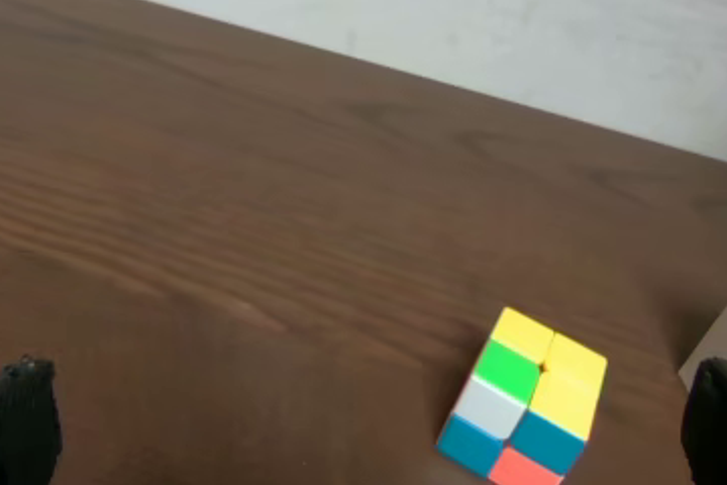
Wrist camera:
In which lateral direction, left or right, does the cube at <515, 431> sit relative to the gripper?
Right
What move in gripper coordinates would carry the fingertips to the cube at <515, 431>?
Right by 6.2 centimetres; down by 13.8 centimetres; forward by 11.6 centimetres
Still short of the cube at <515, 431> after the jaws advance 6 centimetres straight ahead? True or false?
True
